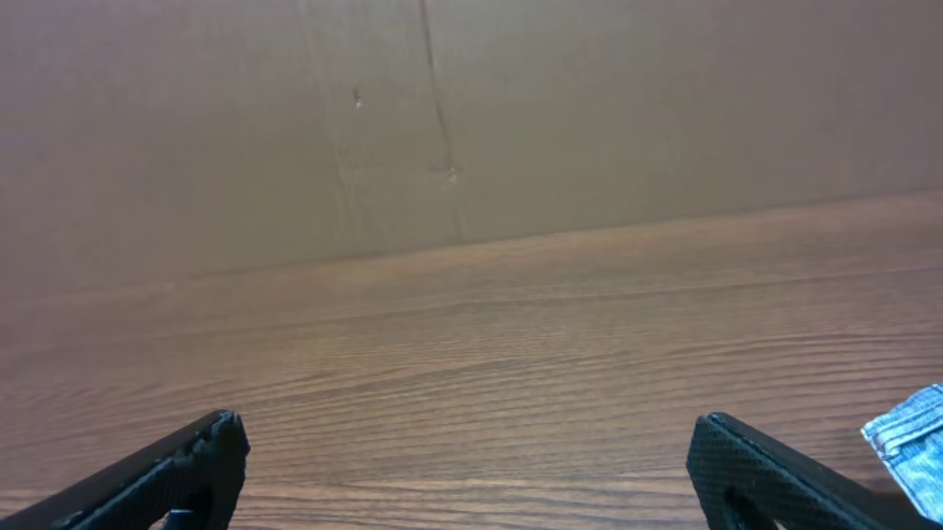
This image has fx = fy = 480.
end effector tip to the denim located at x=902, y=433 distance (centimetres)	23.0
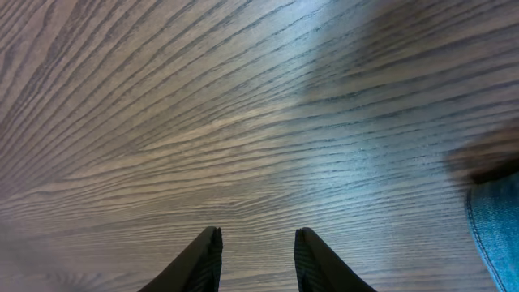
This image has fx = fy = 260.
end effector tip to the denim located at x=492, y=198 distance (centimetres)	12.5
